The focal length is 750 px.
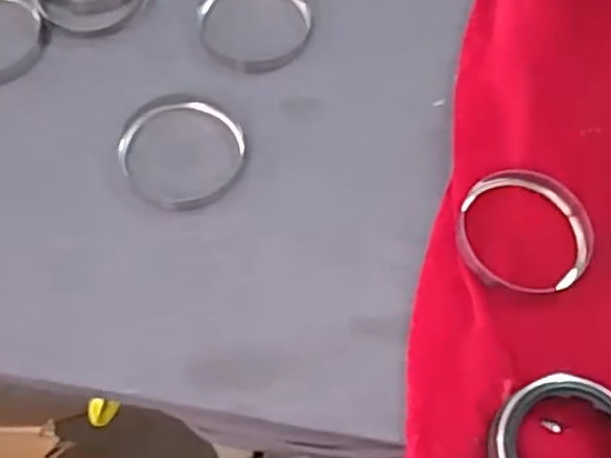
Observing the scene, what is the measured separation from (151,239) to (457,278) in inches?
6.69

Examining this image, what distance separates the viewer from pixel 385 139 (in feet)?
1.472

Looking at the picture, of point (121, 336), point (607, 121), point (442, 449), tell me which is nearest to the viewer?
point (442, 449)

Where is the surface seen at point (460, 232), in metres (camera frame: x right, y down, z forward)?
(0.083, 0.002, 0.401)

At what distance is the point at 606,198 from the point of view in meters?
0.421

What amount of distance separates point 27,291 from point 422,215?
220 millimetres

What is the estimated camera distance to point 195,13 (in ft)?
1.578

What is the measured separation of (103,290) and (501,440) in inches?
8.66

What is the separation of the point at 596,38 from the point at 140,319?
0.329m

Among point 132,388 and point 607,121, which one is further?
point 607,121

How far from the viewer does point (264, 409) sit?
390 mm

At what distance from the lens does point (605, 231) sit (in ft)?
1.348

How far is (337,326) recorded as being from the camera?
406 mm

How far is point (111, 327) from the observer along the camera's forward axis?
402mm

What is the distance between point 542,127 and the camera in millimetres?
440

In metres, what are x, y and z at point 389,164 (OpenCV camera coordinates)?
(0.049, -0.038, 0.442)

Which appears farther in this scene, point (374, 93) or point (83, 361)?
point (374, 93)

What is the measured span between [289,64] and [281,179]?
8.2cm

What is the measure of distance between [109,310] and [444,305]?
179 millimetres

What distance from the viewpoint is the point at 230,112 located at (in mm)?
452

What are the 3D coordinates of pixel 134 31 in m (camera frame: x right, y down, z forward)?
(-0.107, -0.123, 0.478)

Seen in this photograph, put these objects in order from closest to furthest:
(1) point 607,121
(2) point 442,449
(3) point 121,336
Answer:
(2) point 442,449
(3) point 121,336
(1) point 607,121

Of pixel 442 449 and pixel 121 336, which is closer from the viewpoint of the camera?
pixel 442 449
